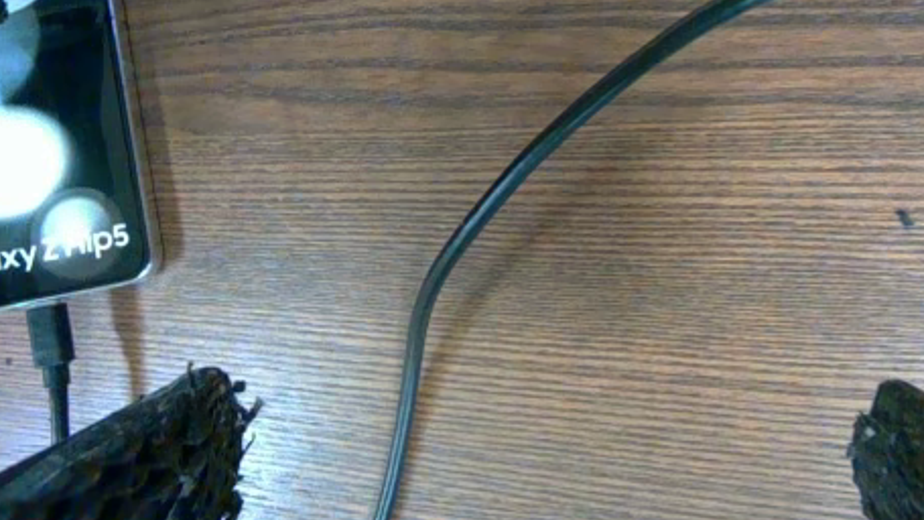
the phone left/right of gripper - left
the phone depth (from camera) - 20.4 cm
